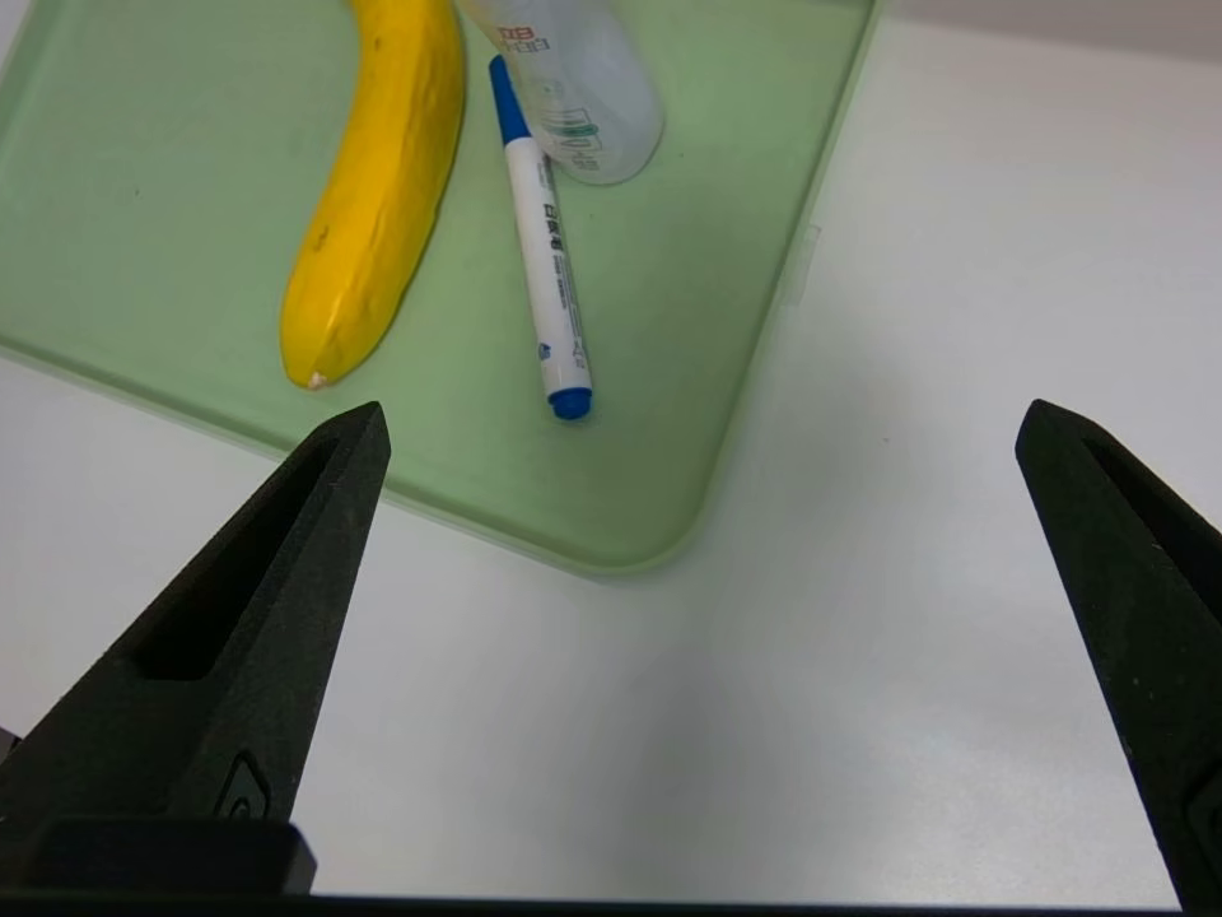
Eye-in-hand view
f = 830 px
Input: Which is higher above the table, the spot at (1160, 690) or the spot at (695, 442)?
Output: The spot at (1160, 690)
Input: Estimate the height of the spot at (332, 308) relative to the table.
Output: 3.3 centimeters
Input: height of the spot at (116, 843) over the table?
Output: 23.0 centimeters
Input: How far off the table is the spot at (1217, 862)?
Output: 19.0 centimeters
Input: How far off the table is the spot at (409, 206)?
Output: 2.6 centimeters
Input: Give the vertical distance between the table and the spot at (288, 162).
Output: 0.0 centimeters
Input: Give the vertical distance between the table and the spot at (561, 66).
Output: 7.3 centimeters
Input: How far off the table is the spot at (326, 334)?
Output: 3.1 centimeters
